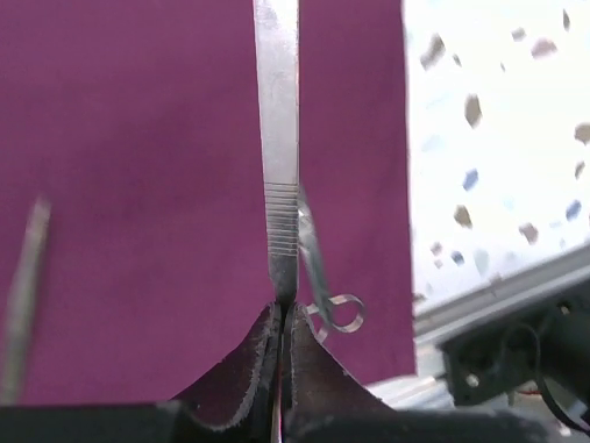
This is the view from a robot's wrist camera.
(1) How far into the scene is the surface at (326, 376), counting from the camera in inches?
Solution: ~3.4 inches
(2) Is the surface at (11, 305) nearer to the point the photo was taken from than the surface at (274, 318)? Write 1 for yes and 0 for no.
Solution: 0
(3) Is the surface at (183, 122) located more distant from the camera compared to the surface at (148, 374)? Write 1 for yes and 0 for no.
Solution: 0
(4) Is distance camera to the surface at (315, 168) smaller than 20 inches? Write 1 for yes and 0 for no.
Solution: 1
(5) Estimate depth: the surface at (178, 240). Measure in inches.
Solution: ~10.3 inches
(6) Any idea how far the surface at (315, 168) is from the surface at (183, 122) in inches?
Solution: ~3.1 inches
